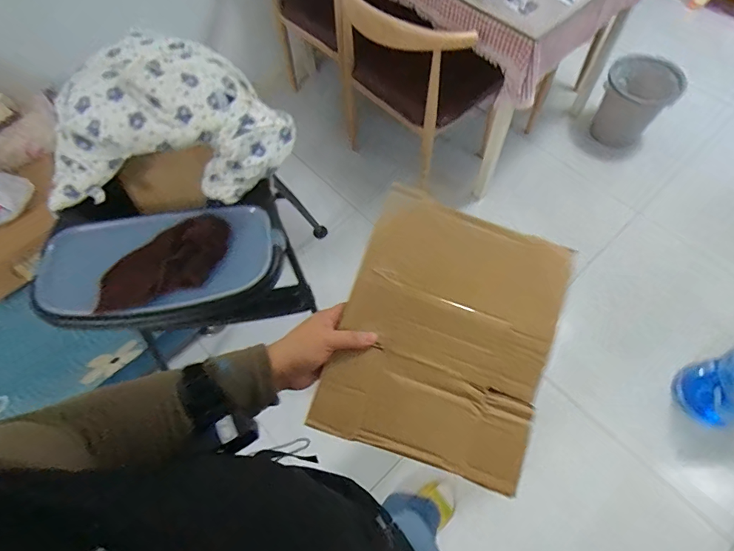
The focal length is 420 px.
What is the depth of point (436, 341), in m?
0.47
